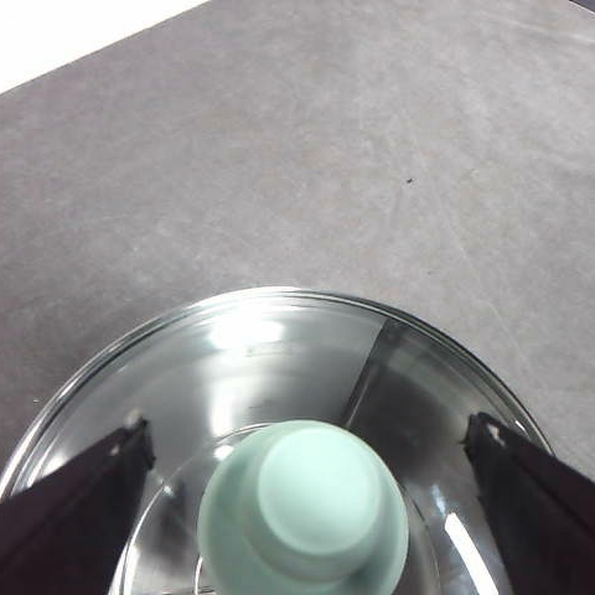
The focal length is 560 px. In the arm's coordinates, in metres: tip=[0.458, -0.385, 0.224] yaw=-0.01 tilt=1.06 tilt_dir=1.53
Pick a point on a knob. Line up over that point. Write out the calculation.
Knob: at (304, 507)
Spot straight below the gripper: (314, 434)
Gap right in the image ≈ -0.002 m
Gap up in the image ≈ -0.015 m
Image right, in the arm's axes = (cos(yaw), sin(yaw)) = (cos(-0.01), sin(-0.01)) = (1.000, -0.010)
Image up, in the arm's axes = (-sin(yaw), cos(yaw)) = (0.010, 1.000)
Move = gap right · image right + gap up · image up = -0.002 · (1.000, -0.010) + (-0.015) · (0.010, 1.000) = (-0.002, -0.015) m
Goal = tip + move = (0.458, -0.385) + (-0.002, -0.015) = (0.456, -0.400) m
Length of the move = √((-0.002)² + (-0.015)²) = 0.015 m
Lined up already (within 0.02 m)? 0.015 < 0.02, so yes
